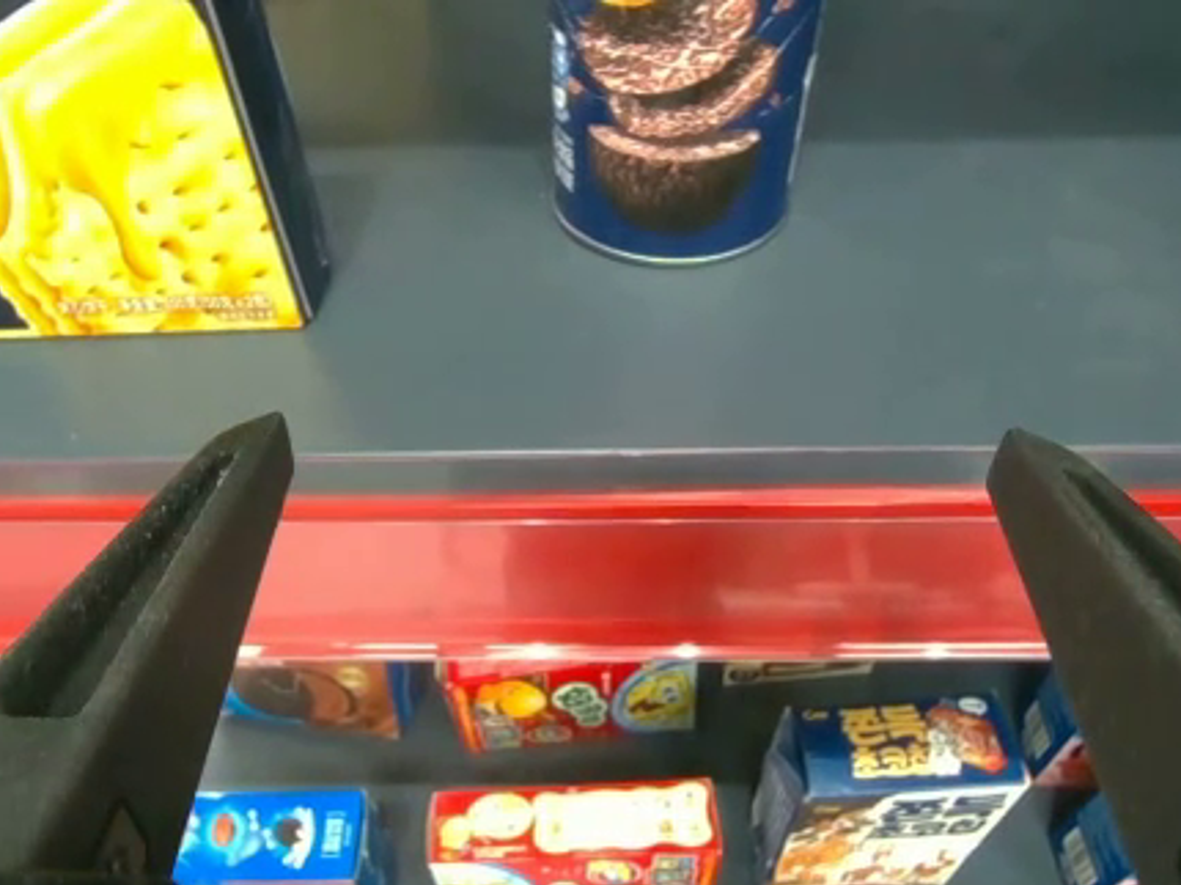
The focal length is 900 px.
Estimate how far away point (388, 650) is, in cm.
20.4
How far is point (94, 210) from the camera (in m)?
0.189
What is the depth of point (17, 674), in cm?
8.1
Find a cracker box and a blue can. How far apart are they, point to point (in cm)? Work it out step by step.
Cracker box: at (50, 166), depth ≈ 18.2 cm
Blue can: at (682, 138), depth ≈ 19.8 cm
Offset across the image ≈ 13.2 cm
Depth offset = 19.8 - 18.2 = 1.6 cm
Straight-line distance = √(offset across the image² + depth offset²) = √(13.2² + 1.6²) = 13.3 cm
